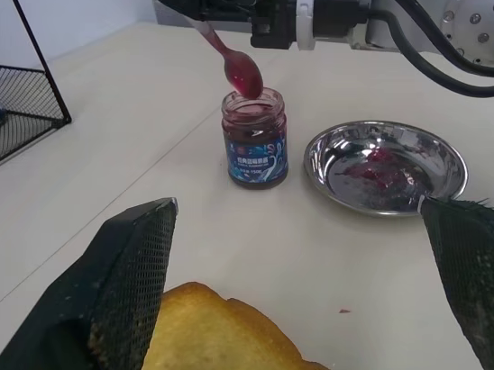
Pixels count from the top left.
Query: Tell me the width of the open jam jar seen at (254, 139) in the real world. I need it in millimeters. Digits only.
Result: 53
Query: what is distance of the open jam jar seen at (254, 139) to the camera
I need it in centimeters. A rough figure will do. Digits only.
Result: 29
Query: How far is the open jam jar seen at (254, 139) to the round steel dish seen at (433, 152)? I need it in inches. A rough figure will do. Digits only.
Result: 7
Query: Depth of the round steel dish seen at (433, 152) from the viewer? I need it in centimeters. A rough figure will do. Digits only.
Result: 33
